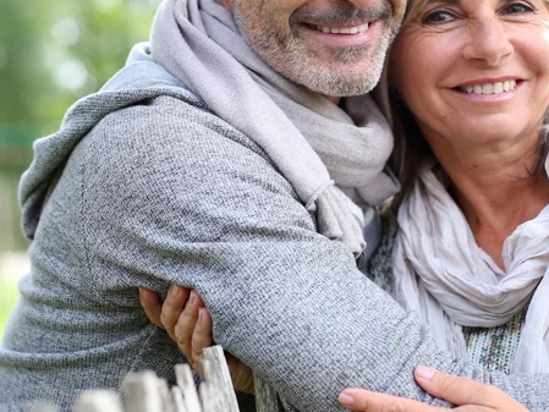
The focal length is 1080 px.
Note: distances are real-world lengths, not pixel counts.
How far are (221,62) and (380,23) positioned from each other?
42 centimetres

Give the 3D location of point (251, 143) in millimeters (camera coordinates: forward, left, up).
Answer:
(2436, 52, 141)

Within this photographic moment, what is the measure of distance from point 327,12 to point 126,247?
0.77 meters

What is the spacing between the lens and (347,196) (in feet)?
9.38

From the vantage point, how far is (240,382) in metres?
2.45

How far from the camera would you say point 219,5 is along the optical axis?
285 centimetres

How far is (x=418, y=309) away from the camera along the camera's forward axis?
2766mm

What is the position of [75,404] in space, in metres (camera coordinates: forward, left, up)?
(2.60, 0.47, -0.47)

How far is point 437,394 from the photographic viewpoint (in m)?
2.19

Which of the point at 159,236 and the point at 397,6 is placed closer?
the point at 159,236

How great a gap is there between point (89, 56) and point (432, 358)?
24775mm

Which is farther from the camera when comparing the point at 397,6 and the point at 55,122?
the point at 55,122

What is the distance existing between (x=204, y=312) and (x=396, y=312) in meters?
0.41

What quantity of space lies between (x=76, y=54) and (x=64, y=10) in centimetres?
115

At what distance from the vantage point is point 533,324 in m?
2.54

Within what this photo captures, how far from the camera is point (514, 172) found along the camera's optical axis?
2879 millimetres

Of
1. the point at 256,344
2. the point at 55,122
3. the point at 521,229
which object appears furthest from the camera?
the point at 55,122

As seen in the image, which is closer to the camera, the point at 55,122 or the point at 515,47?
the point at 515,47

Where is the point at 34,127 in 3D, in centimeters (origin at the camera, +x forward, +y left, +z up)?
(2858, 632, 207)

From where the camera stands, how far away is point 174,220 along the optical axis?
2.27 meters

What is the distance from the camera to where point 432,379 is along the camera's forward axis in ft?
7.21

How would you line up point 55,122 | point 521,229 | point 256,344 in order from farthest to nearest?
point 55,122, point 521,229, point 256,344

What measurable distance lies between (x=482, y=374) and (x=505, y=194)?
756 millimetres
